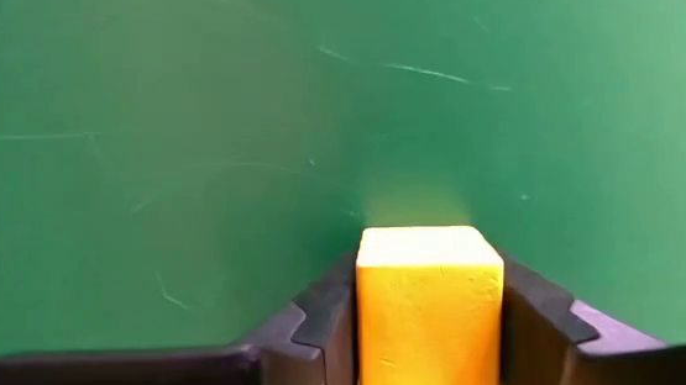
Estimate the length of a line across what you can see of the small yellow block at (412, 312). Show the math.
True size ≈ 2.8 cm
Endpoints: (357, 312), (501, 312)
Size in the image = 501 − 357 = 144 px
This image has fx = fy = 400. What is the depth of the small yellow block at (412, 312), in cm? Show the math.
Depth = focal length × true size / size in the image = 400 × 2.8 / 144 = 7.8 cm
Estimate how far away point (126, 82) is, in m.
0.09
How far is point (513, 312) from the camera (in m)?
0.08
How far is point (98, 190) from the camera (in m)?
0.10
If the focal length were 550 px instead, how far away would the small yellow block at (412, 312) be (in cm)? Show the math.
Depth = focal length × true size / size in the image = 550 × 2.8 / 144 = 10.7 cm
